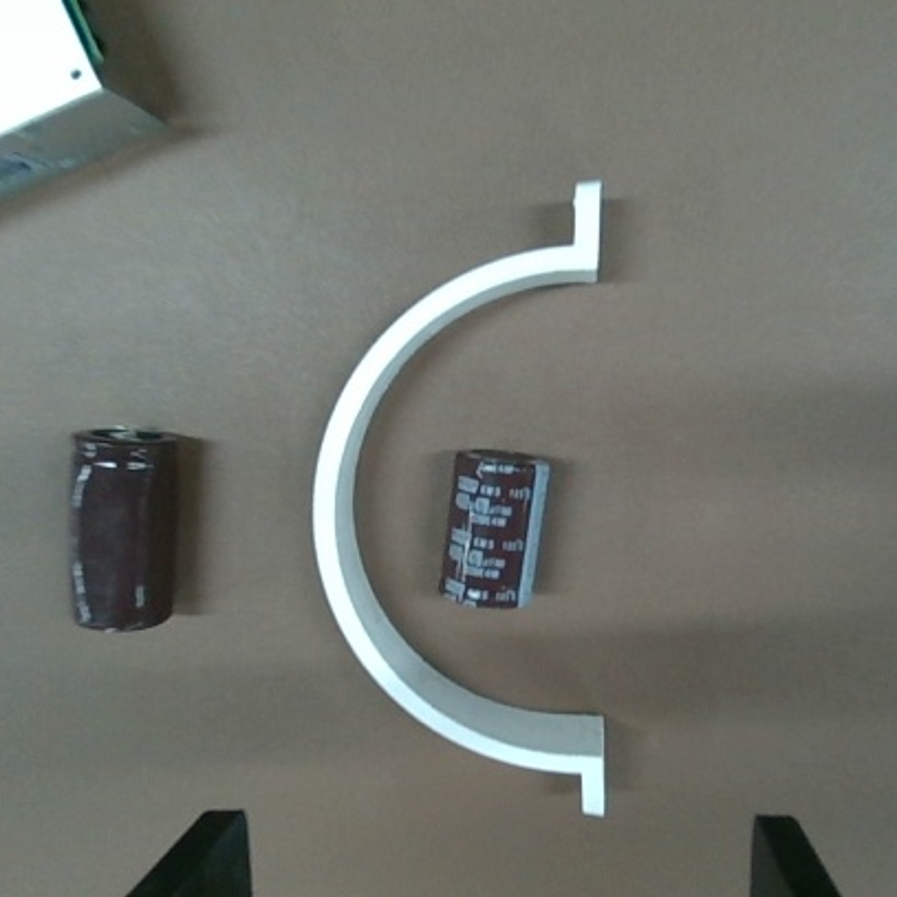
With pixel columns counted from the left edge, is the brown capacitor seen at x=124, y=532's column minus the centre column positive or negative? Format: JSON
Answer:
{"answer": "negative"}
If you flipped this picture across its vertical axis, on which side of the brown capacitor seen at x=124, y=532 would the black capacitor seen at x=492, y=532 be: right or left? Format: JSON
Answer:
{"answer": "left"}
